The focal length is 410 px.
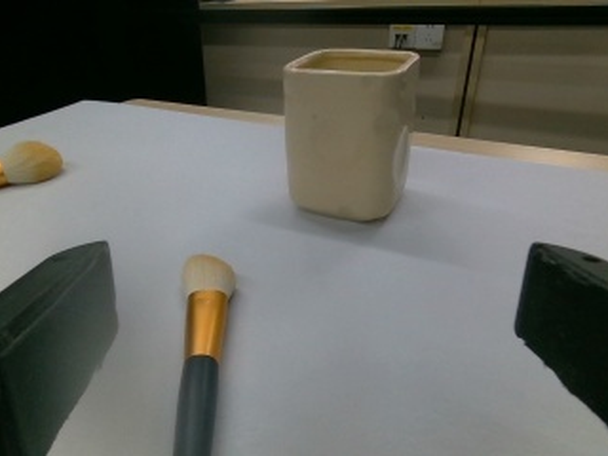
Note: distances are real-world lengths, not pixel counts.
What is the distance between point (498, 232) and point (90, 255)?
28.3cm

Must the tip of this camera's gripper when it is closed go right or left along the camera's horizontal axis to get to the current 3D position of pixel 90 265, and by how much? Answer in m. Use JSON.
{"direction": "left", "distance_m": 0.041}

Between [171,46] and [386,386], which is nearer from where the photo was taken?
[386,386]

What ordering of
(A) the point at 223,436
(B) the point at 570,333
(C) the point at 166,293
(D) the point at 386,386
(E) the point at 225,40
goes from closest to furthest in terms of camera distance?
(B) the point at 570,333
(A) the point at 223,436
(D) the point at 386,386
(C) the point at 166,293
(E) the point at 225,40

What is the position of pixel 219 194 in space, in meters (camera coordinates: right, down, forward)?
(-0.074, -0.029, 0.357)

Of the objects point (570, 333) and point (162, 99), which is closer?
point (570, 333)

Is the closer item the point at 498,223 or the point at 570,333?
the point at 570,333

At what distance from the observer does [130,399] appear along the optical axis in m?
0.186

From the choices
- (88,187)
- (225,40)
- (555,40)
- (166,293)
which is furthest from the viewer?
(225,40)

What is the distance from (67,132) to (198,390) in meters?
0.481

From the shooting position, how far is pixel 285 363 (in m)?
0.203

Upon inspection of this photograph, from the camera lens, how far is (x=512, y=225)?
12.03 inches

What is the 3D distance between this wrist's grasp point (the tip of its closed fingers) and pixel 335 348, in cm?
11.3

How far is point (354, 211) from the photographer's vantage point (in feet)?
0.995

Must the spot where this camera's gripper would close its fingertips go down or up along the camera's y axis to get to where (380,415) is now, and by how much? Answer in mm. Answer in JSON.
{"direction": "down", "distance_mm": 74}

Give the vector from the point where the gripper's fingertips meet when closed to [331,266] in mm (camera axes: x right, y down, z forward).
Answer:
(16, 19, 156)

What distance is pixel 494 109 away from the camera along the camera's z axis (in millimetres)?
1411

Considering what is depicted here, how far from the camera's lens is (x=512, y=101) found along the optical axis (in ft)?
4.519

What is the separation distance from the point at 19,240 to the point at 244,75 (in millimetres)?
1553

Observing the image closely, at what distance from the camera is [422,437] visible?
171 mm

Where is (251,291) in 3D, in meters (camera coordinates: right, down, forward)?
(-0.032, 0.039, 0.249)

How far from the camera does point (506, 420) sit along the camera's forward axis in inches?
6.97

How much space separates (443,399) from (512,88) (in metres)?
1.418

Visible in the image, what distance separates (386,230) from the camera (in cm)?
30.3

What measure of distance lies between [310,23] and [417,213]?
3.349 feet

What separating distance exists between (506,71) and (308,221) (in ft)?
4.270

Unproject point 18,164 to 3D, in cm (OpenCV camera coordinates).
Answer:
(-27.3, -6.1, 37.4)
